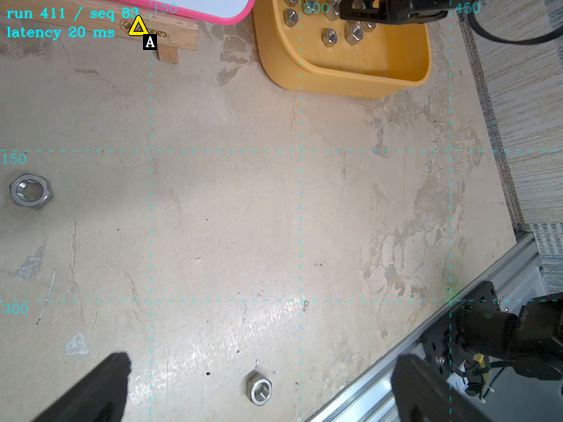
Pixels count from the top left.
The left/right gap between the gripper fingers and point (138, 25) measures 98 mm left.
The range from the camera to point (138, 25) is 216 mm.
